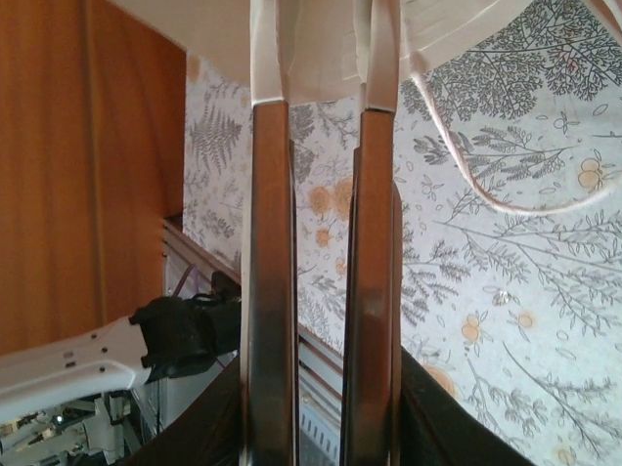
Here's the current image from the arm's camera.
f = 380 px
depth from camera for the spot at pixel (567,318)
roughly 23.1 centimeters
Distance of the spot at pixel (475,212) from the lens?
roughly 26.8 centimeters
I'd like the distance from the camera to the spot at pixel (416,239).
roughly 30.9 centimeters
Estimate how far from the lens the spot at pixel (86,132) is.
roughly 59.3 centimeters
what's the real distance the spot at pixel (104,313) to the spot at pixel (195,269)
roughly 22.5 centimeters
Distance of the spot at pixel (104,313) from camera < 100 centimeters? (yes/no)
yes
